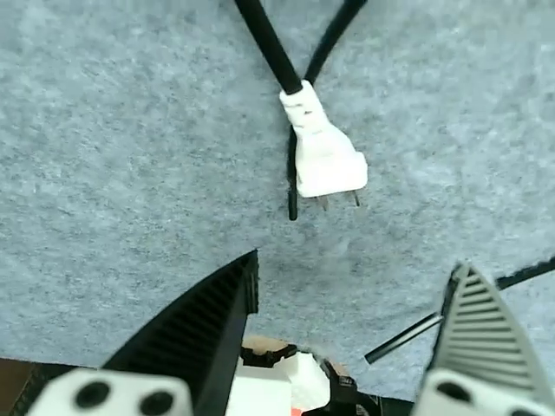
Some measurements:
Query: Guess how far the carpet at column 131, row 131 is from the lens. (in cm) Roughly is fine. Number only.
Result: 13
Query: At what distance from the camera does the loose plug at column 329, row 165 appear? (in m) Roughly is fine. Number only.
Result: 0.13
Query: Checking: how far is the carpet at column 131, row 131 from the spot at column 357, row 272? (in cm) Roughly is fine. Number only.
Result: 12
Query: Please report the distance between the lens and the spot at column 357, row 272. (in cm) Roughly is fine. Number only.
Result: 19
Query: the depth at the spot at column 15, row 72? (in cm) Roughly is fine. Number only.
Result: 12
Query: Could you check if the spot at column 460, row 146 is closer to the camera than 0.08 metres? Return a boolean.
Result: false
